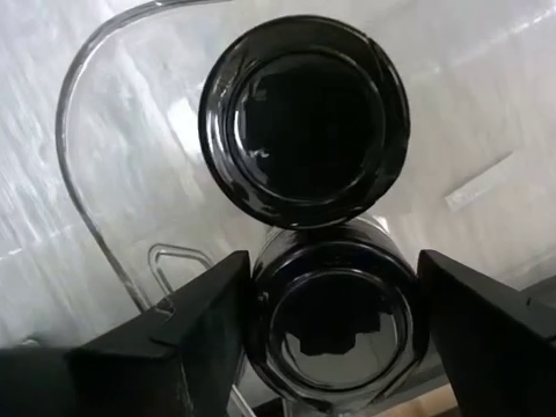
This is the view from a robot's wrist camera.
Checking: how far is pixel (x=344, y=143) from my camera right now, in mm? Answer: 81 millimeters
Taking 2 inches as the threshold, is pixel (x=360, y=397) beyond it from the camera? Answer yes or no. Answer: yes
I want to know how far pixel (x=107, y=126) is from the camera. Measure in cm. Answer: 19.1 centimeters
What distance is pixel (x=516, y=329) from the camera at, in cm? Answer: 6.1 centimeters
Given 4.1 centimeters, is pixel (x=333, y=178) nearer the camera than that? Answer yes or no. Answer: no
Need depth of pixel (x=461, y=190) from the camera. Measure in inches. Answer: 7.3 inches
